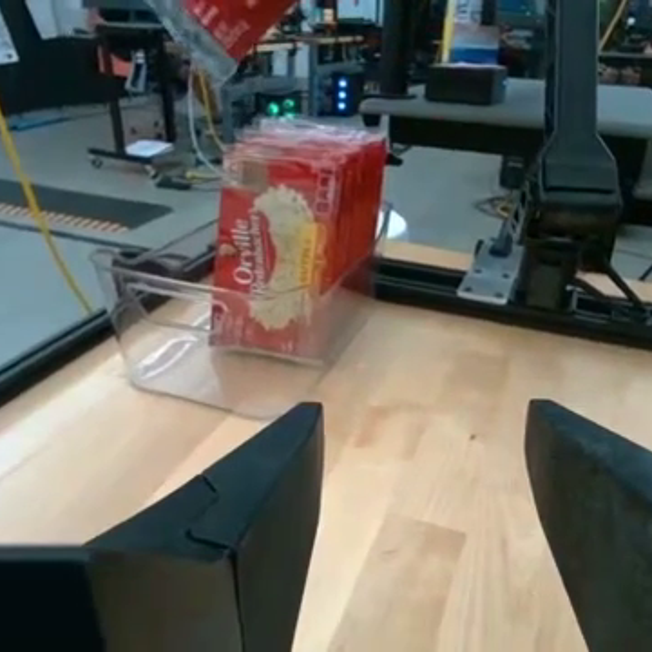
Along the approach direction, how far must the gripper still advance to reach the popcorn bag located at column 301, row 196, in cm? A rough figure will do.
37 cm
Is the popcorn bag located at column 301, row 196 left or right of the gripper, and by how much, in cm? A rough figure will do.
7 cm left
